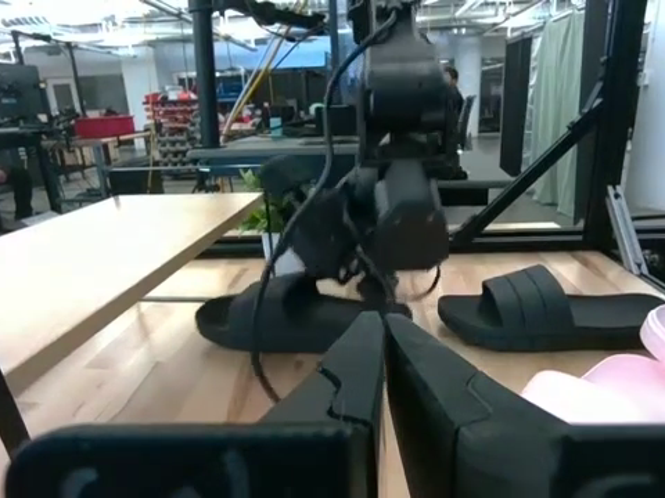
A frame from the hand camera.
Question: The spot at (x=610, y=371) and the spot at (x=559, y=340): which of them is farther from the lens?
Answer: spot at (x=559, y=340)

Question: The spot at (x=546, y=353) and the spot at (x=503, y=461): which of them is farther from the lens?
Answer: spot at (x=546, y=353)

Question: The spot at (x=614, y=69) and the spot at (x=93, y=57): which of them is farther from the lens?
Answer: spot at (x=93, y=57)

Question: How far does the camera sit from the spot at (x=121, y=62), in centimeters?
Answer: 403.6

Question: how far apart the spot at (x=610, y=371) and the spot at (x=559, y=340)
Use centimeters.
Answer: 11.2

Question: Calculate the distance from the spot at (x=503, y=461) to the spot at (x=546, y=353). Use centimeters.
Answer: 48.1

